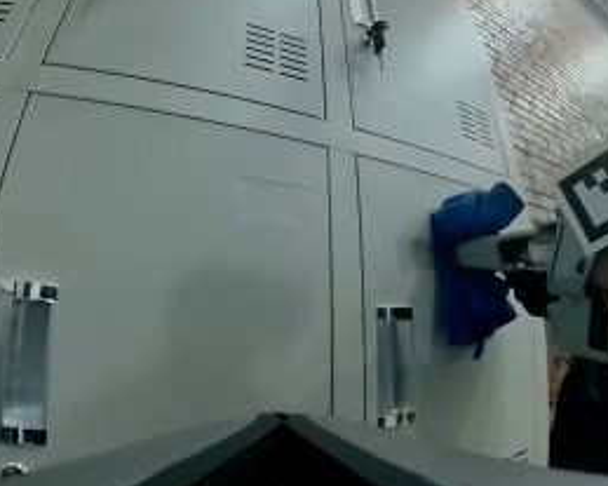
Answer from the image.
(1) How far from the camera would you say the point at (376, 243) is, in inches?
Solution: Roughly 13 inches from the viewpoint.
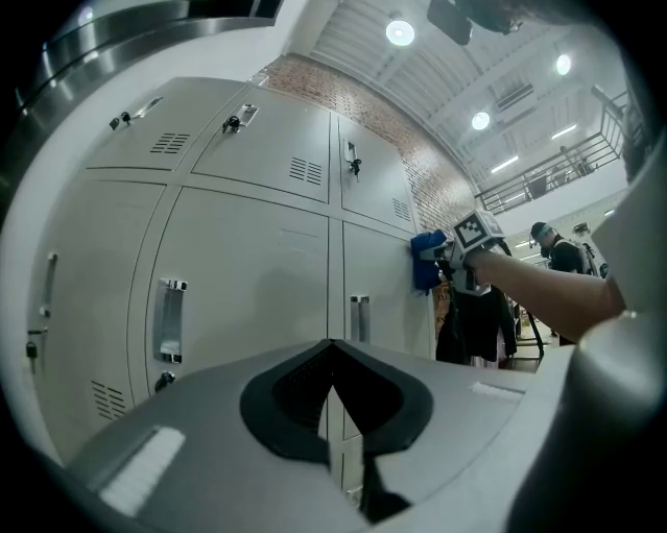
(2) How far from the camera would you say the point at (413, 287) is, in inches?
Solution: Roughly 14 inches from the viewpoint.
